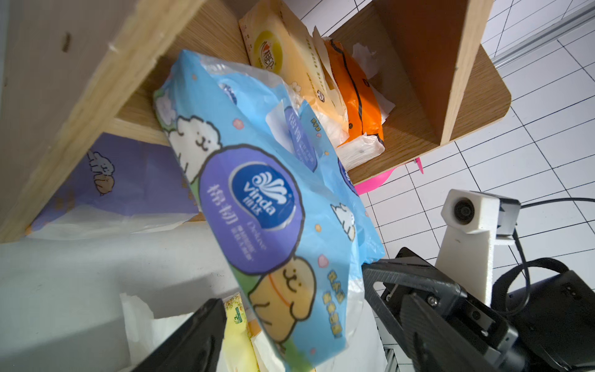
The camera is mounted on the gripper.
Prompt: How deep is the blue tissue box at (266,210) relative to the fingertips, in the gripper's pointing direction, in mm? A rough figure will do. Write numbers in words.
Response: Eight millimetres

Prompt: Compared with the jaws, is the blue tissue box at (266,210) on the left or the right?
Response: Left

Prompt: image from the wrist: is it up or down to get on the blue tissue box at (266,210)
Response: Up

